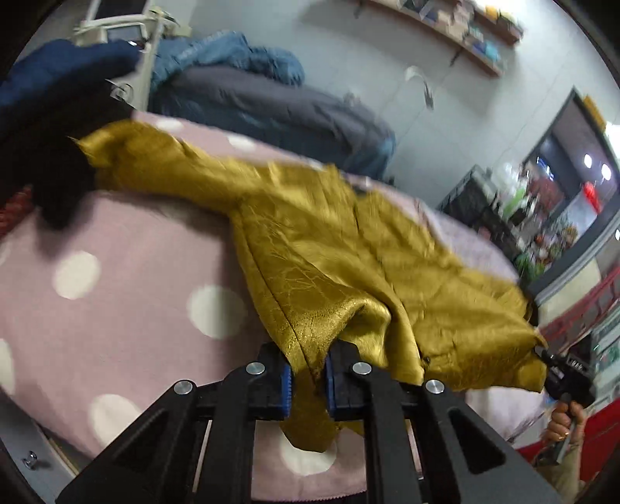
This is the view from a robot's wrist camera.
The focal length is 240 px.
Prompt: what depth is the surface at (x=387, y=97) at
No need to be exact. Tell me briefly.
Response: Estimated at 119 cm.

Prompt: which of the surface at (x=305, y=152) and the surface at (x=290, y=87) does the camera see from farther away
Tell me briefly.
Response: Looks like the surface at (x=290, y=87).

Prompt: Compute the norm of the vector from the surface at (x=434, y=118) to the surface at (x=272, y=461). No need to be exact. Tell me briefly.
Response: Around 167 cm, point to point.

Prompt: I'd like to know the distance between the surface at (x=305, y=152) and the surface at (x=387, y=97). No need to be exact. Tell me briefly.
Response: Close to 82 cm.

